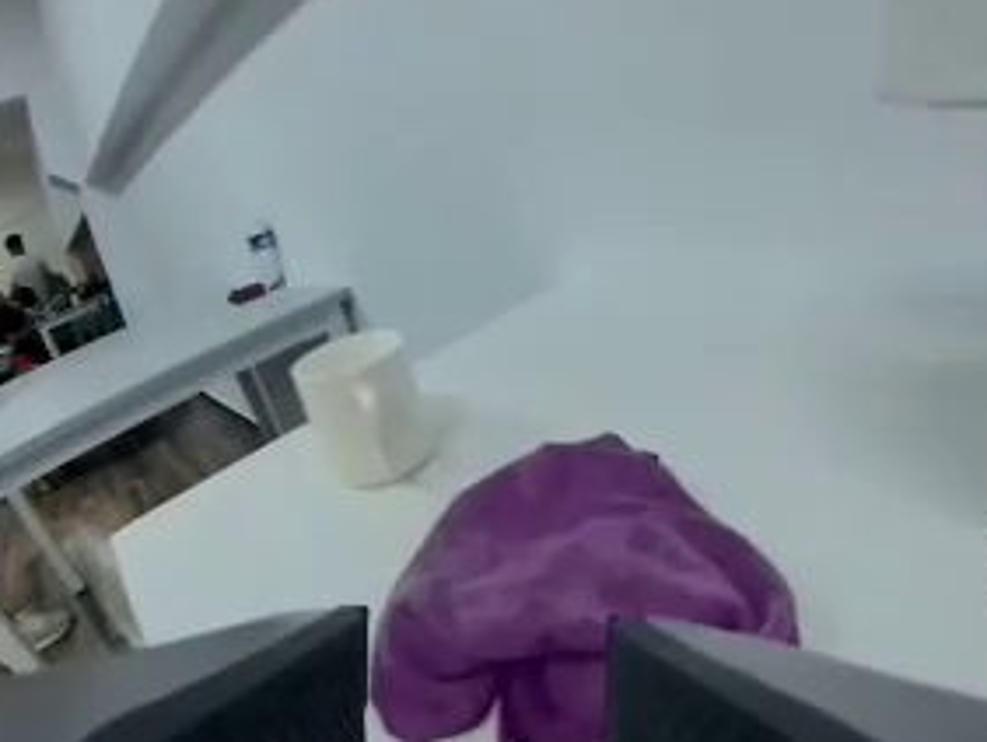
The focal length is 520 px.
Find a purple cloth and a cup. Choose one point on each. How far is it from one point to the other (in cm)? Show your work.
Purple cloth: pixel (565, 561), depth ≈ 21.8 cm
Cup: pixel (362, 404), depth ≈ 32.3 cm
Difference across the image ≈ 12.7 cm
Depth difference = 32.3 - 21.8 = 10.5 cm
Straight-line distance = √(difference across the image² + depth difference²) = √(12.7² + 10.5²) = 16.5 cm
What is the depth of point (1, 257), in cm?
276.2
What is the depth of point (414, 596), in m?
0.228
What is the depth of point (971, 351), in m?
0.324
